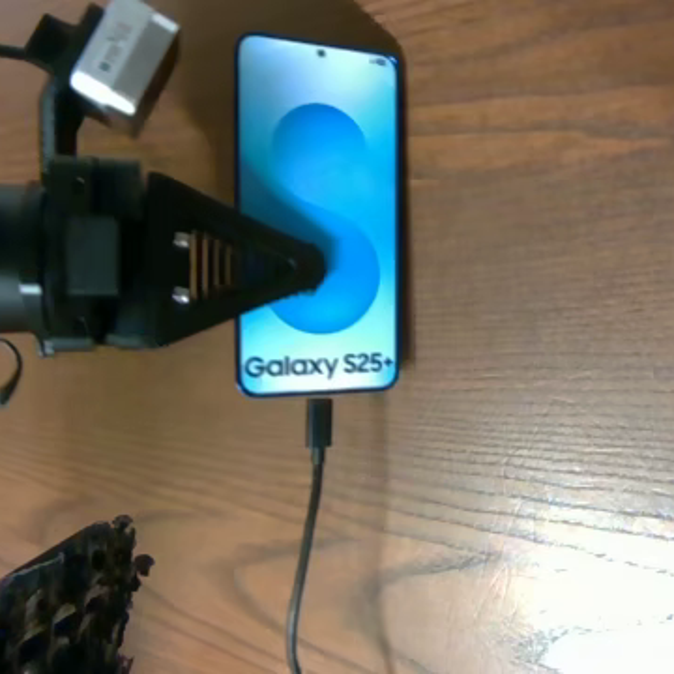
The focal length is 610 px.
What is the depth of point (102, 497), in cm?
42.7
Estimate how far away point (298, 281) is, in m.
0.263
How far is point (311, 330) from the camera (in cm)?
27.5
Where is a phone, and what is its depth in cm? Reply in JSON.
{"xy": [321, 143], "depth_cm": 27.3}
